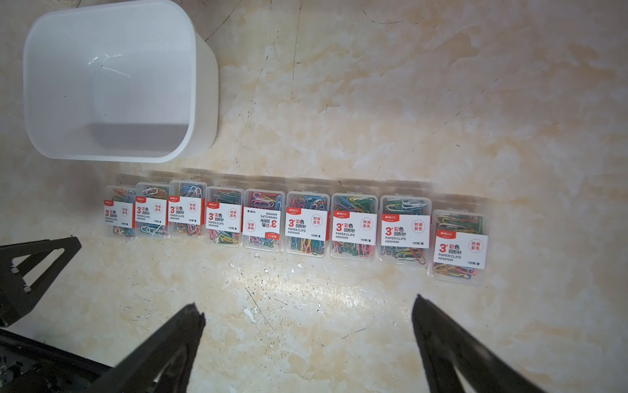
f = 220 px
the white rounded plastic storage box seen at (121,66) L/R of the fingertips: left
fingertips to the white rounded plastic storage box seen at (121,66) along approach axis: 11.7 in
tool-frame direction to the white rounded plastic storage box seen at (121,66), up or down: up
